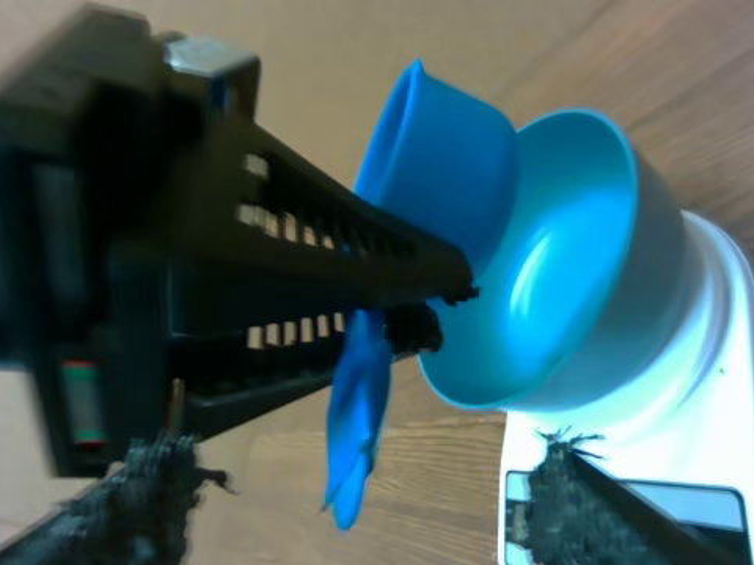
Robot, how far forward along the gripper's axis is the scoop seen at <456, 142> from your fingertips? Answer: About 8.7 centimeters.
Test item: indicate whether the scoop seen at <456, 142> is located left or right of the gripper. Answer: Right.
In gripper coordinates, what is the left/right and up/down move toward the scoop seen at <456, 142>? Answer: 2.6 centimeters to the right; 4.5 centimeters up.
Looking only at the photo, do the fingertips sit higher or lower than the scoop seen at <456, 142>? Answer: Lower.
